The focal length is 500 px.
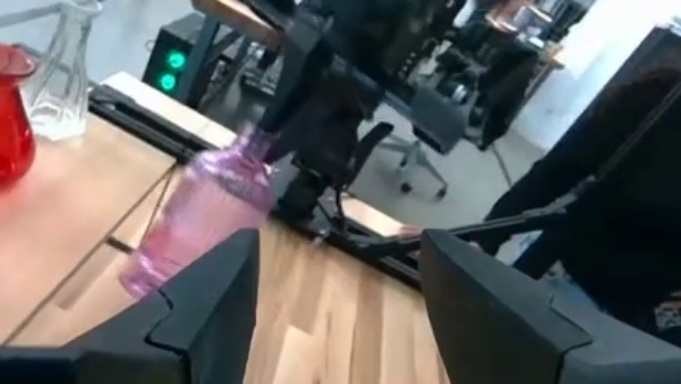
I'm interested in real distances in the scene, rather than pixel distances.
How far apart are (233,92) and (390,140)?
137.3 cm

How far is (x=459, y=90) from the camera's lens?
164.8cm

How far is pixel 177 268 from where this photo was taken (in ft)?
0.94

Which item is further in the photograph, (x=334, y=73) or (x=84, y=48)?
(x=84, y=48)

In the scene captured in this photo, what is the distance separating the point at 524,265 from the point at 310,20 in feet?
2.06

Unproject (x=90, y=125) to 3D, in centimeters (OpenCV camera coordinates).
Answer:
(-25.7, -6.8, 48.5)

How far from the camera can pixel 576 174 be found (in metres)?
0.79

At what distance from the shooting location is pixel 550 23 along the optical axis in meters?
4.80

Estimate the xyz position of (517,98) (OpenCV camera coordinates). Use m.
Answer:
(1.129, -0.606, 3.239)

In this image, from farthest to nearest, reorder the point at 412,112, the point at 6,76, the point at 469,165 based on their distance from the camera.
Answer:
the point at 469,165 → the point at 6,76 → the point at 412,112

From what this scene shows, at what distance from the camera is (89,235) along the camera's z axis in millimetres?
377

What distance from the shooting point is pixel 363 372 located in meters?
0.63

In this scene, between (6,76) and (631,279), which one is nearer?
(6,76)

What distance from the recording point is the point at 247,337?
0.09 m

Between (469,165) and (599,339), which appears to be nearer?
(599,339)

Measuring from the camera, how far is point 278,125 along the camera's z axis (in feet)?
1.04

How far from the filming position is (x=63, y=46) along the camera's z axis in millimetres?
414

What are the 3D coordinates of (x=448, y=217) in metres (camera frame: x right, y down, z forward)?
(0.680, 0.156, 3.218)

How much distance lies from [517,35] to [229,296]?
132.32 inches

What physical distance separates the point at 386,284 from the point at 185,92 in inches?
57.39

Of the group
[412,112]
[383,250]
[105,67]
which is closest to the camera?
[412,112]

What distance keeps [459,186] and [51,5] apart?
2988 millimetres

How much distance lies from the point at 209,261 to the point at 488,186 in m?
4.14
